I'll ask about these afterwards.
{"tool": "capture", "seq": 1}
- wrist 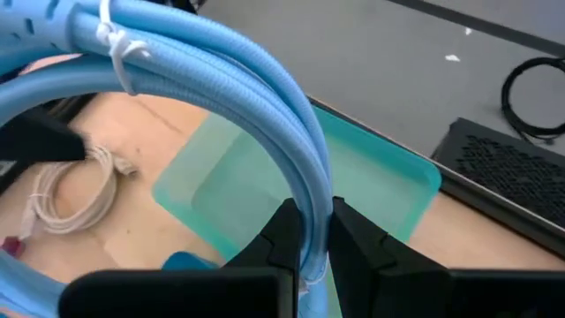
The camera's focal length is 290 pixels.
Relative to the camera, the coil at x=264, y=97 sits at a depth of 0.07 metres.
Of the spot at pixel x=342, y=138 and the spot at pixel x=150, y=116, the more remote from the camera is the spot at pixel x=150, y=116.
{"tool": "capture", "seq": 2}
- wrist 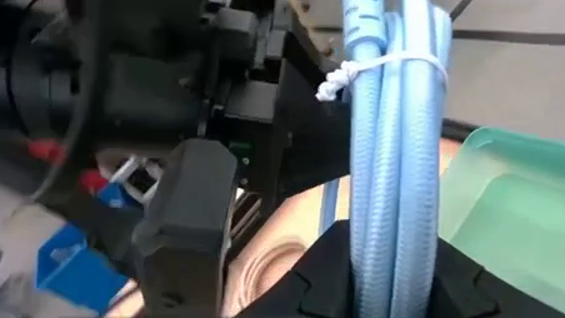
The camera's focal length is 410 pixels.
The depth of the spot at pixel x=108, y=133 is 0.16 metres.
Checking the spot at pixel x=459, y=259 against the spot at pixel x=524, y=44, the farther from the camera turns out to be the spot at pixel x=524, y=44.
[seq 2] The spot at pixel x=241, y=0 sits 0.16 metres from the camera.
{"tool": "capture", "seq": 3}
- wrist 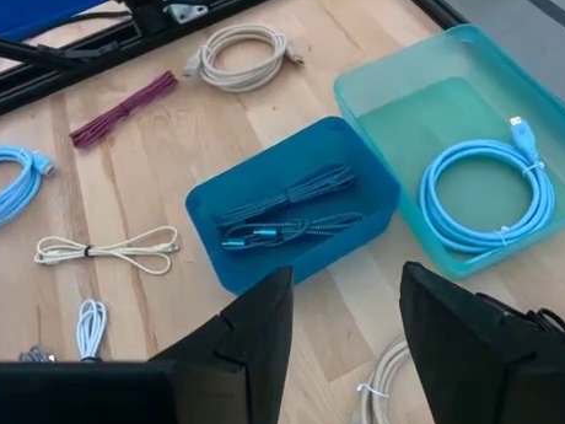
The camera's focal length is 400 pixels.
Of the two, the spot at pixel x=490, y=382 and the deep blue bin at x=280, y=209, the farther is the deep blue bin at x=280, y=209.
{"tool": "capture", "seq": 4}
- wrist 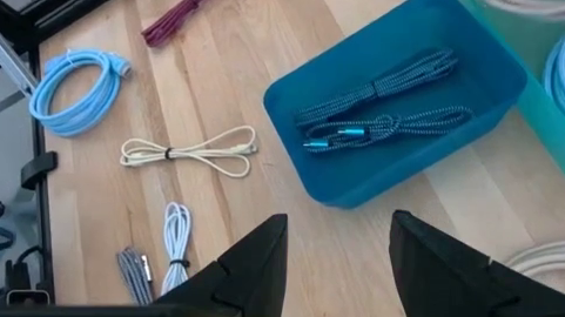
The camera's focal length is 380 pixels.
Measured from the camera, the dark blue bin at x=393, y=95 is 0.37 metres away.
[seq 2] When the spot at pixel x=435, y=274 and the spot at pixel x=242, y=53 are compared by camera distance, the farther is the spot at pixel x=242, y=53.
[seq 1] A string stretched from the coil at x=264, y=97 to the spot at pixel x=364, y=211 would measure 0.28 metres.
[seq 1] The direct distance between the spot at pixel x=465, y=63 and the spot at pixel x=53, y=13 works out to 1.56 metres.
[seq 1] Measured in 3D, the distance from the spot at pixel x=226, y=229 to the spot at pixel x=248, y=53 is 0.31 metres.
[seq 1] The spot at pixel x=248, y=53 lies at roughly 0.07 metres from the camera.
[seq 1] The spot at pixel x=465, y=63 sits 1.28 metres from the camera.
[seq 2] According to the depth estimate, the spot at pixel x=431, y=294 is 0.07 metres from the camera.
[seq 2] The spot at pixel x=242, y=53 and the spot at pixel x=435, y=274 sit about 0.11 metres from each other.
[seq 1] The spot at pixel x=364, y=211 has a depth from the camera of 0.33 metres.
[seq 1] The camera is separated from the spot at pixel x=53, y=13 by 0.06 metres.
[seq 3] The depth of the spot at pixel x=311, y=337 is 0.38 metres.
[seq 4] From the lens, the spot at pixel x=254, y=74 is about 0.44 metres away.
